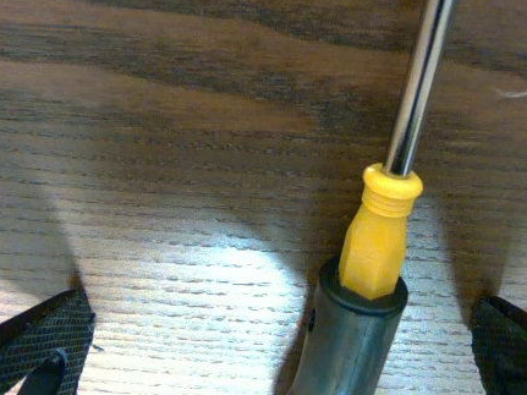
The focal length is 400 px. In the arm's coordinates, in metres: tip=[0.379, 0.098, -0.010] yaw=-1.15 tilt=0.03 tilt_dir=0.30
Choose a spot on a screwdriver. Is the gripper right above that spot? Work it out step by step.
Screwdriver: pixel (360, 301)
Where the gripper would land: (279, 312)
Gap right in the picture: about 0.014 m
Gap up in the picture: about 0.018 m
Picture right, in the arm's axes = (cos(yaw), sin(yaw)) = (cos(-1.15), sin(-1.15)) = (0.408, -0.913)
Picture up, in the arm's axes = (-sin(yaw), cos(yaw)) = (0.913, 0.408)
Move = gap right * picture right + gap up * picture up = 0.014 * (0.408, -0.913) + 0.018 * (0.913, 0.408) = (0.022, -0.005) m
Goal = tip + move = (0.379, 0.098) + (0.022, -0.005) = (0.401, 0.093) m
Distance to move = sqrt(0.022^2 + (-0.005)^2) = 0.023 m
Lined up (within 0.02 m)? 0.023 >= 0.02, so no
